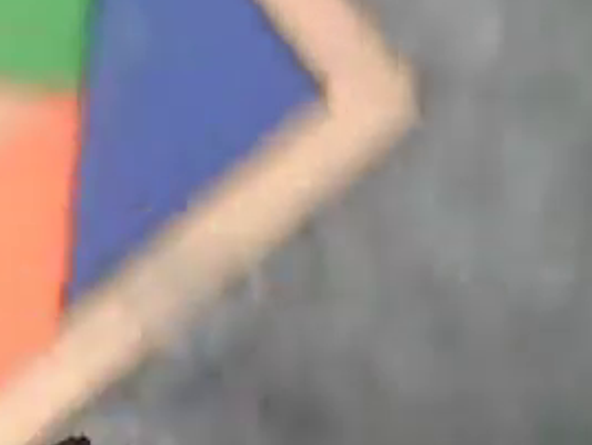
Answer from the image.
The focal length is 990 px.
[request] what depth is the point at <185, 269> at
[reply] ~15.4 centimeters
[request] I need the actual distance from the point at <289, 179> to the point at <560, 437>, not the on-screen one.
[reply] ~6.4 centimeters
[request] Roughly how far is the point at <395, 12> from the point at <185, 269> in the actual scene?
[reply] ~5.2 centimeters
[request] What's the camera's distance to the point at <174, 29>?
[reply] ~15.1 centimeters
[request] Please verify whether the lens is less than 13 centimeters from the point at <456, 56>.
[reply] no
